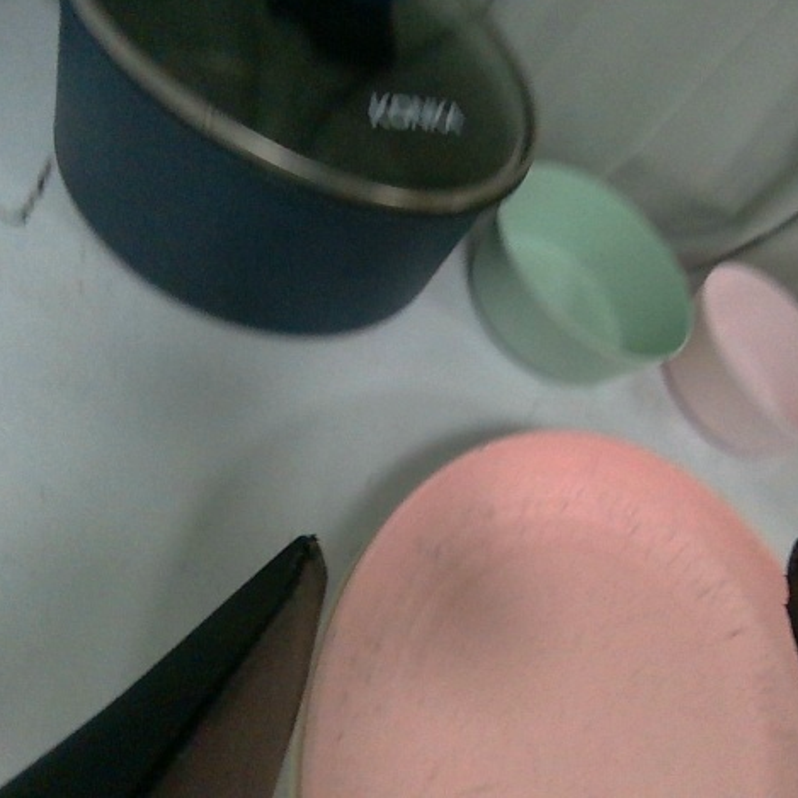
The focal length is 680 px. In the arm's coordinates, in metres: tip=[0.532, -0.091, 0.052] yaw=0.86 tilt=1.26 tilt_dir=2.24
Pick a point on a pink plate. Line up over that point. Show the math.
Pink plate: pixel (560, 627)
Where the gripper would land: (259, 723)
Offset right in the image ≈ 0.102 m
Offset up in the image ≈ 0.046 m
Image right, in the arm's axes = (cos(yaw), sin(yaw)) = (cos(0.86), sin(0.86)) = (0.652, 0.758)
Image up, in the arm's axes = (-sin(yaw), cos(yaw)) = (-0.758, 0.652)
Move = offset right * image right + offset up * image up = 0.102 * (0.652, 0.758) + 0.046 * (-0.758, 0.652) = (0.032, 0.107) m
Goal = tip + move = (0.532, -0.091) + (0.032, 0.107) = (0.564, 0.016) m
Distance to move = sqrt(0.032^2 + 0.107^2) = 0.112 m
Lined up to begin with (within 0.02 m)? 0.112 >= 0.02, so no
